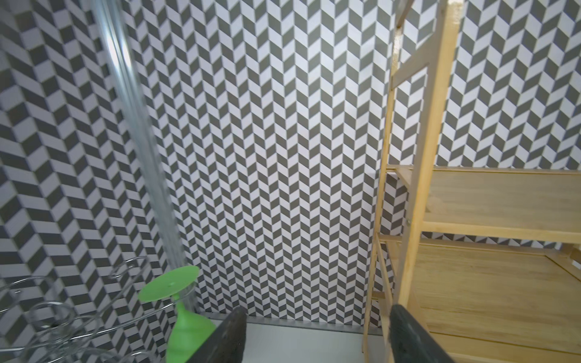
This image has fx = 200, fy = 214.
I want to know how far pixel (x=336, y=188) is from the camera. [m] 0.498 metres
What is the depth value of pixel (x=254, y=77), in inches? 17.3 inches
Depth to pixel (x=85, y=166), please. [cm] 38.8 centimetres
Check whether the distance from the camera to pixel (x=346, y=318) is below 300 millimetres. nope
